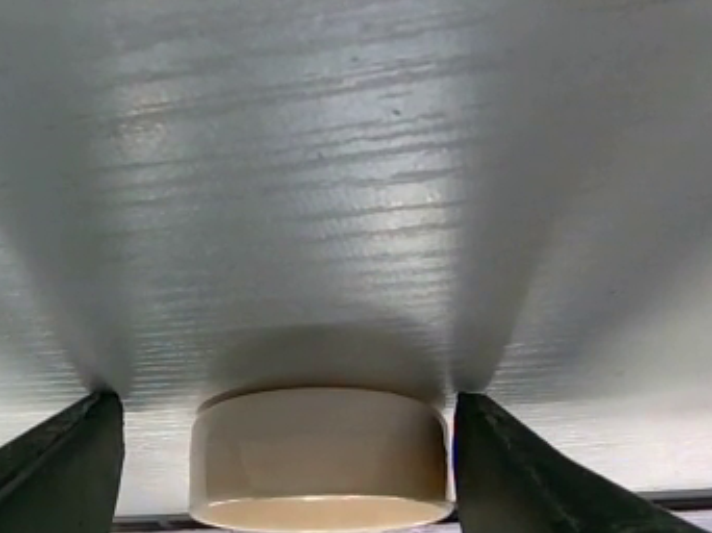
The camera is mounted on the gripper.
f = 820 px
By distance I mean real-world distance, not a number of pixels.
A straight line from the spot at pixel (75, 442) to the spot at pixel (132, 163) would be 60 millimeters long.
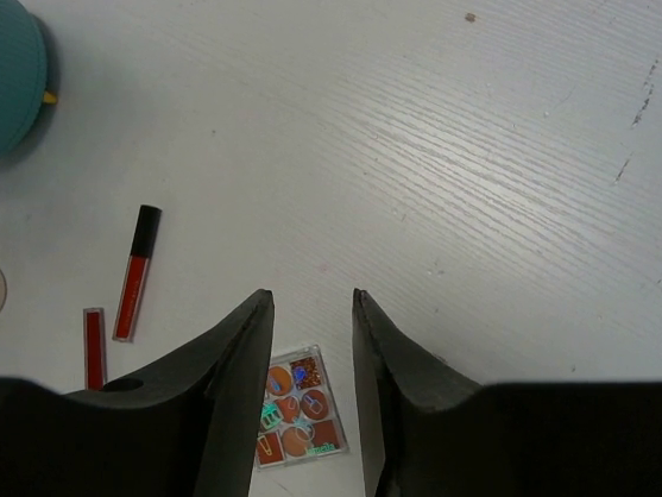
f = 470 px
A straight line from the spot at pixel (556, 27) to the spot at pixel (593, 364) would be 194 millimeters long.
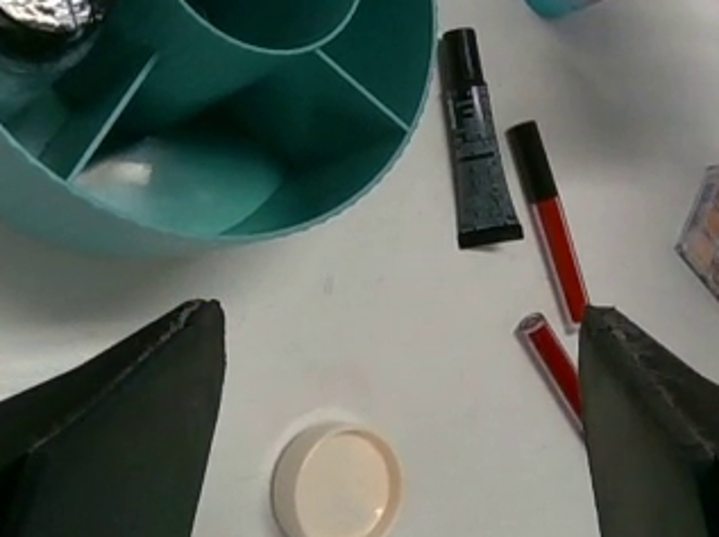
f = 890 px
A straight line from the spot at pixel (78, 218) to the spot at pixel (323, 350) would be 146 millimeters long.
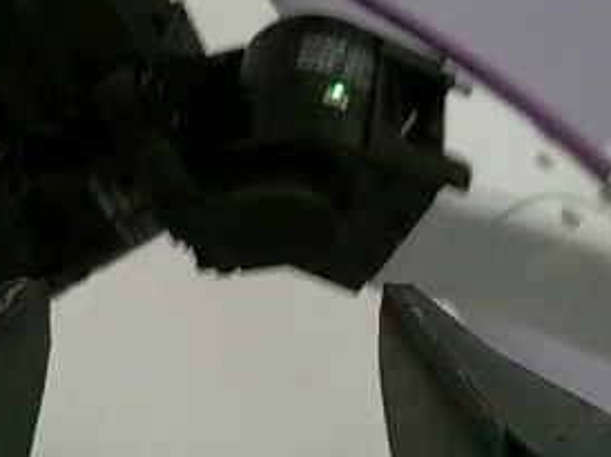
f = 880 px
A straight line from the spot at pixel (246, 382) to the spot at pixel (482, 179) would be 443 millimeters long.
